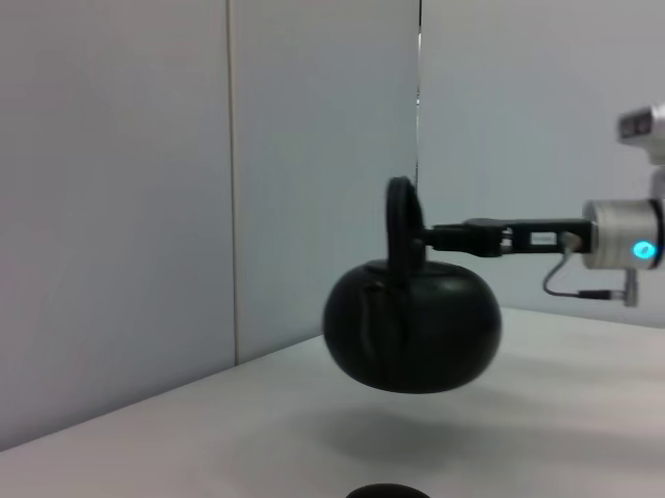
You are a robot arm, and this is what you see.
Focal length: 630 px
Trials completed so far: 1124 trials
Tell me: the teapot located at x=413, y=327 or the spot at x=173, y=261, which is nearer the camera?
teapot located at x=413, y=327
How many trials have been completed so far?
1124 trials
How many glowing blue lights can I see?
One
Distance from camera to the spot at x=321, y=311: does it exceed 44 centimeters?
yes
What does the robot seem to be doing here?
Holding up a black teapot
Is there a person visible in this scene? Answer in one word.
No
